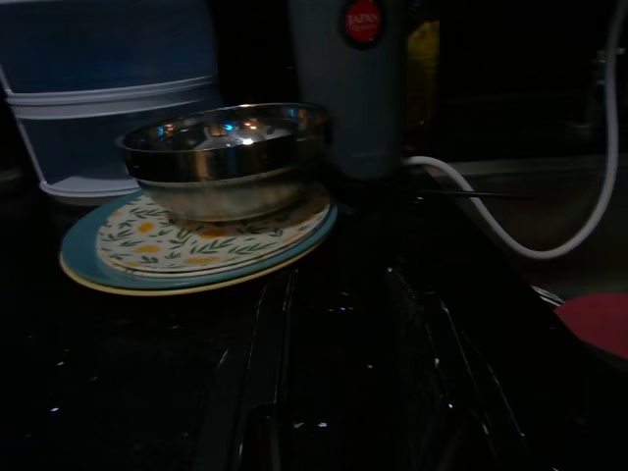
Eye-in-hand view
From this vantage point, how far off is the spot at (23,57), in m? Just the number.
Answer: 0.411
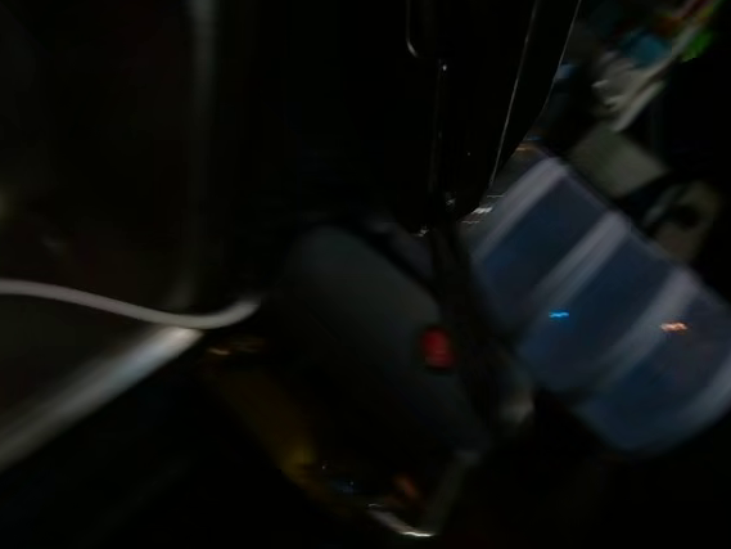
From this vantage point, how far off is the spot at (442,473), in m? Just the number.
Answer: 0.414
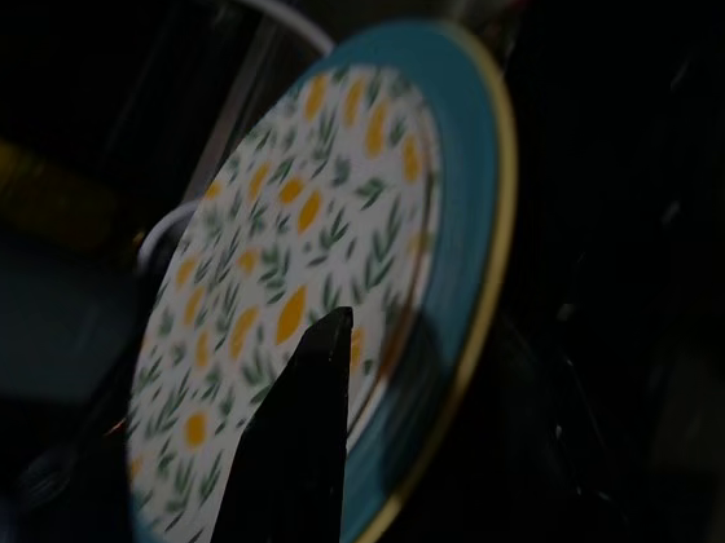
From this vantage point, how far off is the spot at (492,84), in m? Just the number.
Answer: 0.131
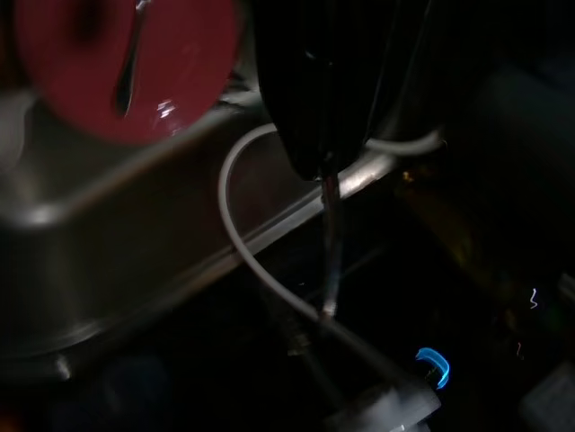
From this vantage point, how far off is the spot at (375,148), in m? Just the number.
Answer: 0.441
